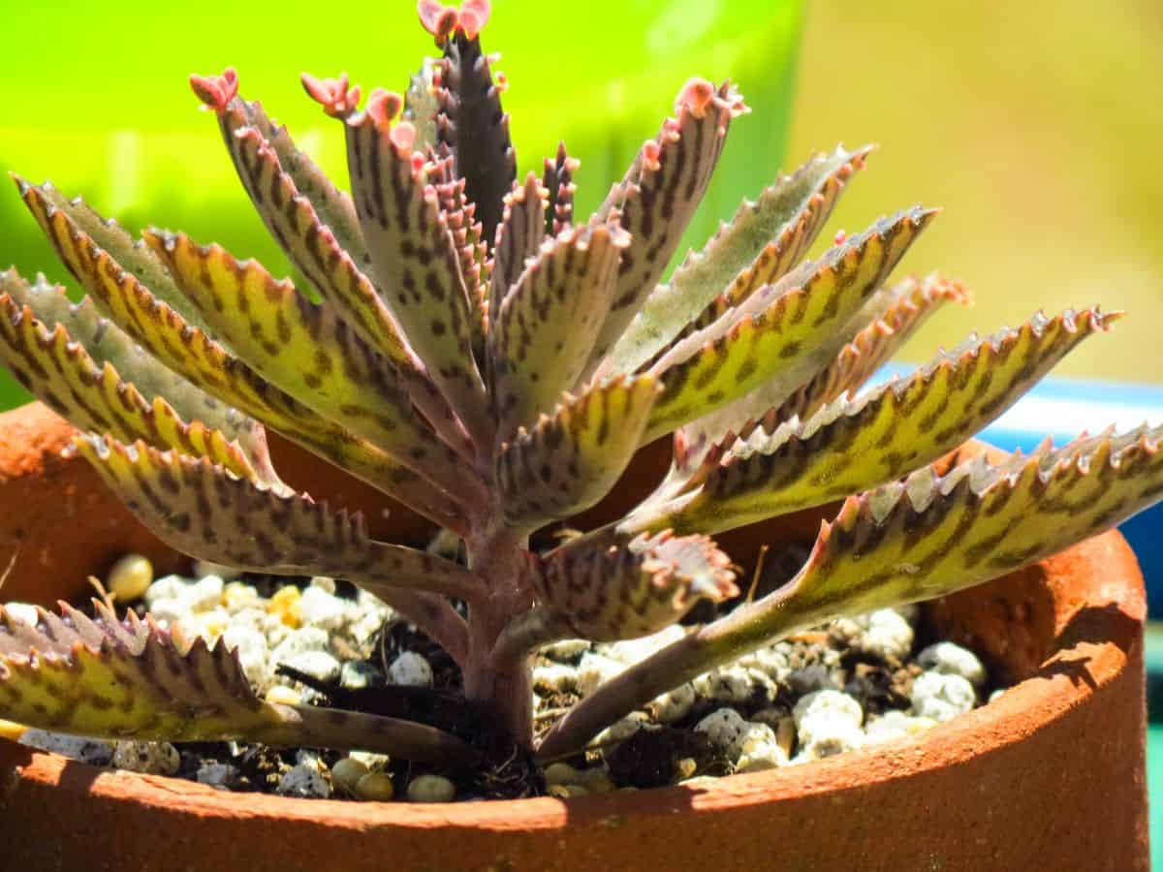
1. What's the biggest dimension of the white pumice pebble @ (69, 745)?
0.4 in.
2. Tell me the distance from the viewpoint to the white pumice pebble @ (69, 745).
11.5 in.
